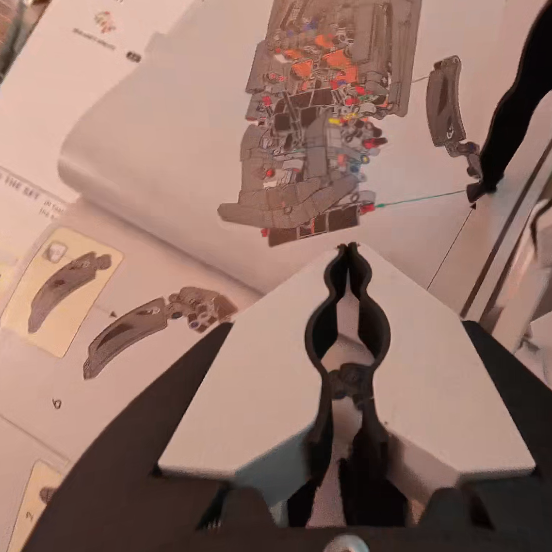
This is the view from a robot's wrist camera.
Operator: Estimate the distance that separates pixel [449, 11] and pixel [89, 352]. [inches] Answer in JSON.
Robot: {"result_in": 9.0}
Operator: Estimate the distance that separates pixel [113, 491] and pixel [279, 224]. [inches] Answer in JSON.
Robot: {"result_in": 4.6}
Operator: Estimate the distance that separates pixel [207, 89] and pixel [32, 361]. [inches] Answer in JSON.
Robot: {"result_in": 5.7}
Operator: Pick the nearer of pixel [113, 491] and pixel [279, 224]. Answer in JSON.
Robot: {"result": "pixel [113, 491]"}
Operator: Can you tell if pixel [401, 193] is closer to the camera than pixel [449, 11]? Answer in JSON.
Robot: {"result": true}
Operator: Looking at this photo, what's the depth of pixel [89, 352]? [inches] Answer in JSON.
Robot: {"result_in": 7.3}
